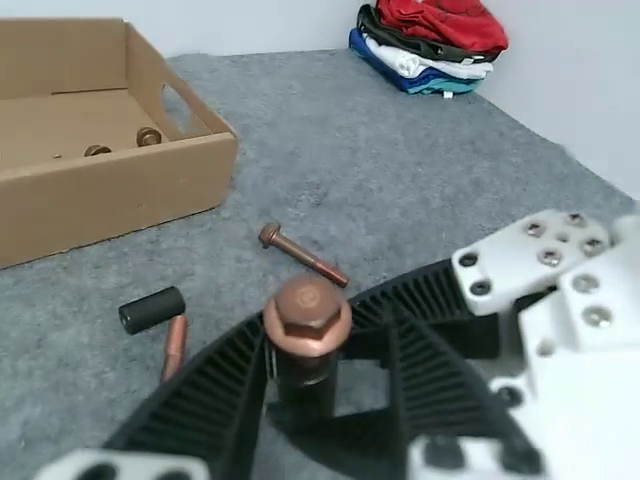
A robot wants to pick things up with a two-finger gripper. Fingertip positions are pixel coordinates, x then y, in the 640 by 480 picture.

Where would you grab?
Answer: [[296, 272], [311, 247]]

